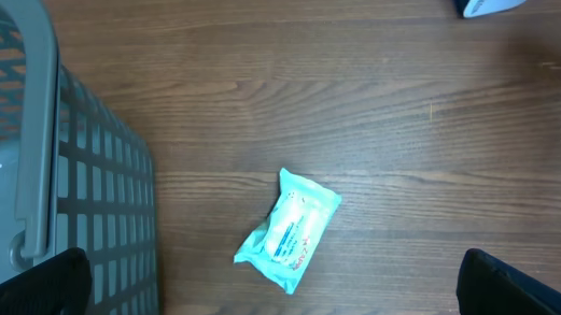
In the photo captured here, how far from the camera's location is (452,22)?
47.4cm

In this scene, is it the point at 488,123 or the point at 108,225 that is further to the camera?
the point at 488,123

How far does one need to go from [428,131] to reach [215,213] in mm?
289

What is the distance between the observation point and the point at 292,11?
0.485 metres

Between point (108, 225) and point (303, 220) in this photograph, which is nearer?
point (108, 225)

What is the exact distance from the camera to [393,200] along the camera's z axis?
438mm

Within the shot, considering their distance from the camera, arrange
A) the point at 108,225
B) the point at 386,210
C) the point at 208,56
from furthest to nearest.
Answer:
1. the point at 208,56
2. the point at 386,210
3. the point at 108,225

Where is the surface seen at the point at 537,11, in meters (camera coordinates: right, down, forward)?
(0.347, -0.198, 0.472)

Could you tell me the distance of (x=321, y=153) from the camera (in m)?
0.450

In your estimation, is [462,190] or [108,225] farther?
[462,190]

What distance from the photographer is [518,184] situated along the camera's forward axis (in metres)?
0.436

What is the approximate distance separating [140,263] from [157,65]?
272 mm

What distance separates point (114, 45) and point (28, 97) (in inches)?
13.94

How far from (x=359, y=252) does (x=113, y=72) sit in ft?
1.335

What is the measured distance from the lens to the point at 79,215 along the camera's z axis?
0.229 m

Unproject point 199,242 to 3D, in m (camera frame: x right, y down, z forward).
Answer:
(-0.101, 0.106, 0.437)

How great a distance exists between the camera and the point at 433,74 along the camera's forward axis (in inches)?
18.21

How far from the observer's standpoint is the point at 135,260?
331 mm

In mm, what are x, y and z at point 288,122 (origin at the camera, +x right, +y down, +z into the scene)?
(9, -47, 459)

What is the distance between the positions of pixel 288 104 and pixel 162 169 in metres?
0.186

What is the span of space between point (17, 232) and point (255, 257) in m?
0.302

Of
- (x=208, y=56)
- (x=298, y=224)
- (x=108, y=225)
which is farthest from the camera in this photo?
(x=208, y=56)

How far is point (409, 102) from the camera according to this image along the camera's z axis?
0.457 metres
